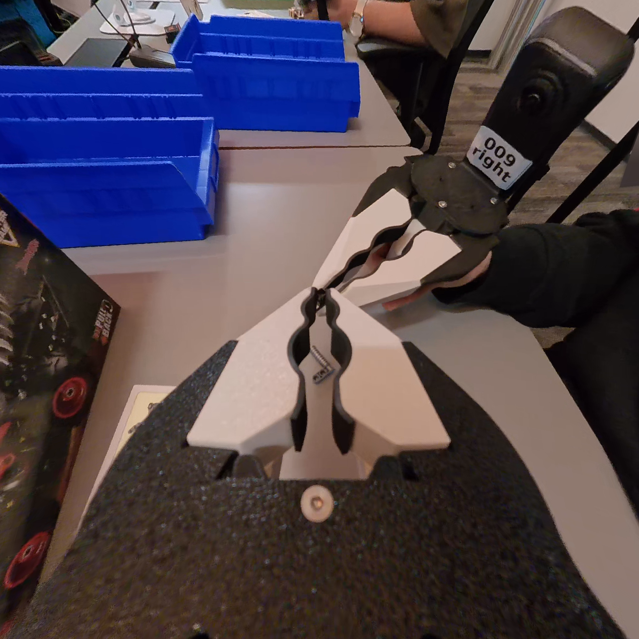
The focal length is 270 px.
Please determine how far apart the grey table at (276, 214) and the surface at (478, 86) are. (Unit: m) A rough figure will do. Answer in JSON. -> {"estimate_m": 3.50}
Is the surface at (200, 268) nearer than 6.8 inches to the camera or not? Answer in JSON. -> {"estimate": false}
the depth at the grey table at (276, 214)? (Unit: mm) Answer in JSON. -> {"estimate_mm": 367}
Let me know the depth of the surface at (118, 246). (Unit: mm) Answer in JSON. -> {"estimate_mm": 320}
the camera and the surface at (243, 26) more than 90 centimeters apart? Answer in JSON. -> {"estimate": false}
